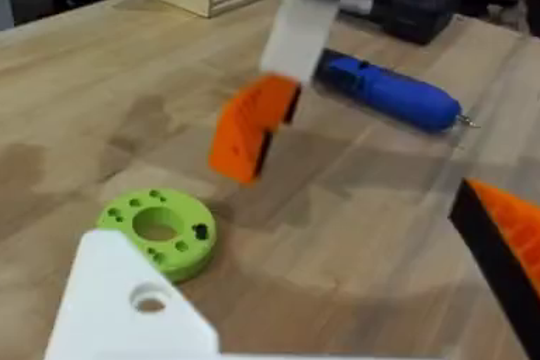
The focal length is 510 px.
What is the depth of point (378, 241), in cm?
42.3
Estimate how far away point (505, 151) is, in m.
0.55
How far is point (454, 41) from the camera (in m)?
0.80
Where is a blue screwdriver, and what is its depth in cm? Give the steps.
Position in the image: (393, 93)
Endpoints: (389, 114), (405, 77)
Size in pixels = √((405 - 389)² + (114 - 77)²) = 40 px
Real size ≈ 4.4 cm
Depth = focal length · real size / size in pixels = 510 · 4.4 / 40 = 56.1 cm
